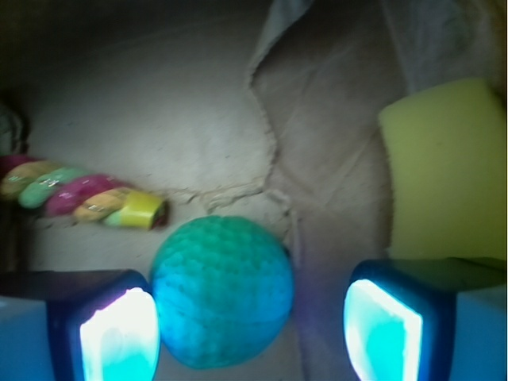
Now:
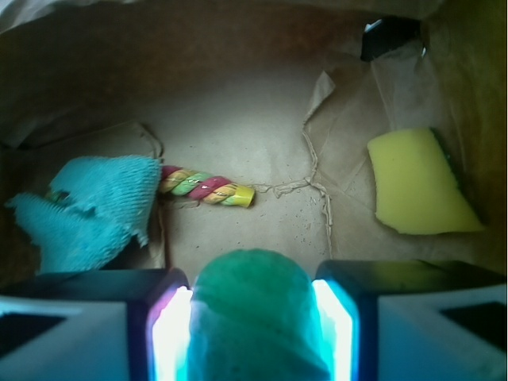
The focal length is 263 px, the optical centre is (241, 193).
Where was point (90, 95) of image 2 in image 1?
out of view
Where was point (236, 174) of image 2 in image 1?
[141, 171]
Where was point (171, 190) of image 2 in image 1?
[17, 197]
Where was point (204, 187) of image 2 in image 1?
[64, 195]
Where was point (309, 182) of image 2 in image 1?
[261, 187]
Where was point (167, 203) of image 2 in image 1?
[26, 219]
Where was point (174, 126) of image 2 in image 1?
[47, 91]
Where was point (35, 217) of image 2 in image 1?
out of view
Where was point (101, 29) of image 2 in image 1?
out of view
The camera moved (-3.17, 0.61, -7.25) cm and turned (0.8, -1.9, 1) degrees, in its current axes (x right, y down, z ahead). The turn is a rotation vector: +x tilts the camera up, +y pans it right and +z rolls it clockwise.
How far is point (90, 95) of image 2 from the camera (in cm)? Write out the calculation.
In image 1: out of view, so can't triangulate
Depth by eye ≈ 16.1 cm
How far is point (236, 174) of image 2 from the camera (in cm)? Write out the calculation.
In image 1: (141, 171)
Lens distortion: small
Without the rotation = (141, 171) rotated by (-0.8, 1.9, -1) degrees = (151, 177)
Shift in x = 151 − 236 = -85 px
Pixels from centre = 151 − 241 = -90 px
Depth = (focal length × move right − pixels from centre × move ahead) / shift = (263 × (-3.17) − (-90) × (-7.25)) / (-85) = (-833.71 − 652.5) / (-85) = -1486.21 / (-85) = 17.5 cm
